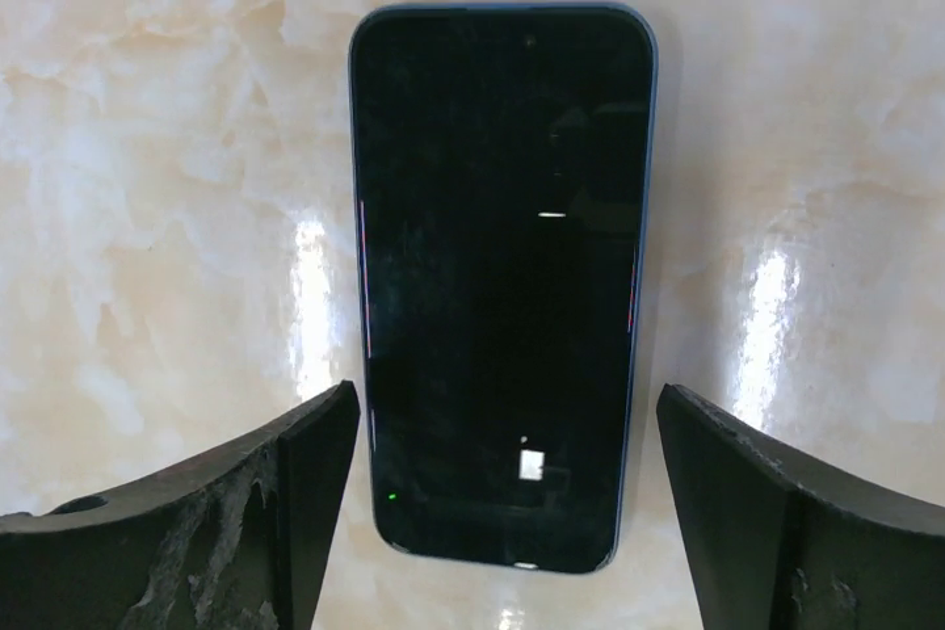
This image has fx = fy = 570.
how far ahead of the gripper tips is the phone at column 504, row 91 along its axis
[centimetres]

4.2 cm

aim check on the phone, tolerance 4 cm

no

